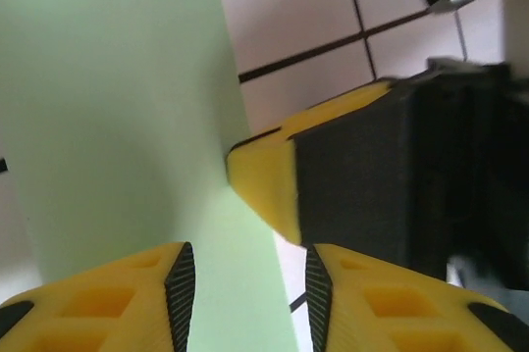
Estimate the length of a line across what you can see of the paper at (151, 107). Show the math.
Real size ≈ 8.3 cm
Edge pixels: (5, 152), (238, 81)
Size in pixels = sqrt((238 - 5)^2 + (152 - 81)^2) = 244 px
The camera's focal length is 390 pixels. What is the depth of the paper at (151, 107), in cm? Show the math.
Depth = focal length * real size / size in pixels = 390 * 8.3 / 244 = 13.3 cm
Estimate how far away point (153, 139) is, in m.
0.14
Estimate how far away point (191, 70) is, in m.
0.14
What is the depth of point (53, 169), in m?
0.12
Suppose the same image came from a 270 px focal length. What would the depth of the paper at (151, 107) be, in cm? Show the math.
Depth = focal length * real size / size in pixels = 270 * 8.3 / 244 = 9.2 cm
